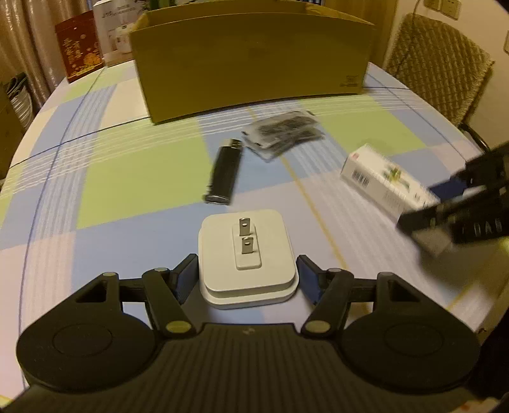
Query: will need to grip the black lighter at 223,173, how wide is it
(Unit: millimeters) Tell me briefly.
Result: Somewhere near 24 millimeters.
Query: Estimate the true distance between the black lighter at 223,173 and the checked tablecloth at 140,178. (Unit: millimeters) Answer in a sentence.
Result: My estimate is 89 millimeters.
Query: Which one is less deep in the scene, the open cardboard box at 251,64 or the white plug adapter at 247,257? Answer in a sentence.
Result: It's the white plug adapter.
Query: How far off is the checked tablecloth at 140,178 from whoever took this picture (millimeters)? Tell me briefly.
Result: About 226 millimeters.
